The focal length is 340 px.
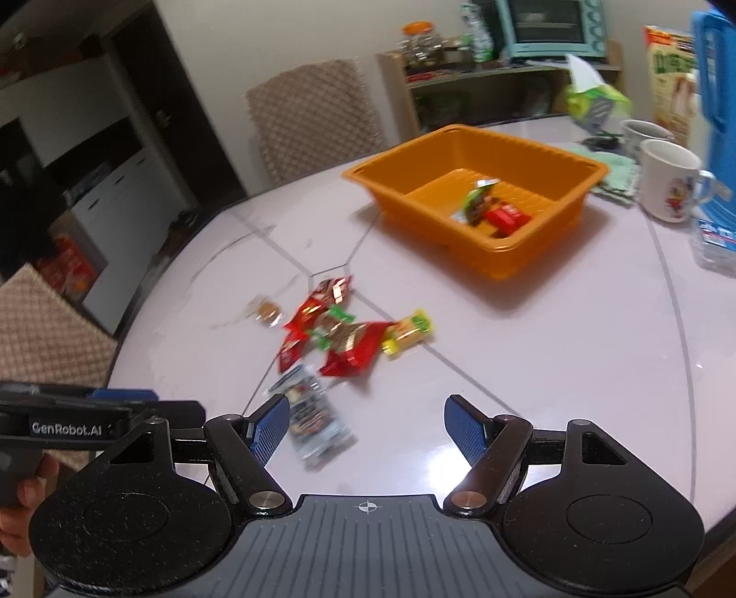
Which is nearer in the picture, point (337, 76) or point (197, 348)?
point (197, 348)

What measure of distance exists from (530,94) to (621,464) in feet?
4.84

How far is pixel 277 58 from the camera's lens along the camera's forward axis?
1.06 metres

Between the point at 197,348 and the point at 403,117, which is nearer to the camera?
the point at 197,348

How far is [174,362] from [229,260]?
0.19 metres

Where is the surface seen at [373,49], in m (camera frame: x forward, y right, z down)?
(1.074, 0.025, -1.077)

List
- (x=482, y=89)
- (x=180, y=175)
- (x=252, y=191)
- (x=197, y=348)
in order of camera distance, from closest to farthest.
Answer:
(x=197, y=348), (x=482, y=89), (x=252, y=191), (x=180, y=175)

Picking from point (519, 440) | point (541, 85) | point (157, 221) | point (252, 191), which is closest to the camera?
point (519, 440)

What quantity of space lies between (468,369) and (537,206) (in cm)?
25.1

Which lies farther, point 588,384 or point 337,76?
point 337,76

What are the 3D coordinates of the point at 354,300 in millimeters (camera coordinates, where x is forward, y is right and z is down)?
(359, -14, -18)

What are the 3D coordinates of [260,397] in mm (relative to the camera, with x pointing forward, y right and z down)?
(308, -101, 75)

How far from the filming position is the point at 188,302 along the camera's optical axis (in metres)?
0.47

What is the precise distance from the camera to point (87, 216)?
166.6 centimetres

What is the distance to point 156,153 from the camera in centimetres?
244.8

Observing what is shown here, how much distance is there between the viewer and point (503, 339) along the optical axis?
0.904 ft

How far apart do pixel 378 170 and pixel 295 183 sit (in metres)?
0.27

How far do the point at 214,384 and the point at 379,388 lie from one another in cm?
18.3

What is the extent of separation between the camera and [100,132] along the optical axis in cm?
180.6

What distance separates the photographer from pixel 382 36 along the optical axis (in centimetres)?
103.2

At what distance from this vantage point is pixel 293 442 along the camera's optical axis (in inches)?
10.49

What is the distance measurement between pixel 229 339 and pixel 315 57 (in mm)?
1280

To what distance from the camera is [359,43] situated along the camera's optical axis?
3.449 feet
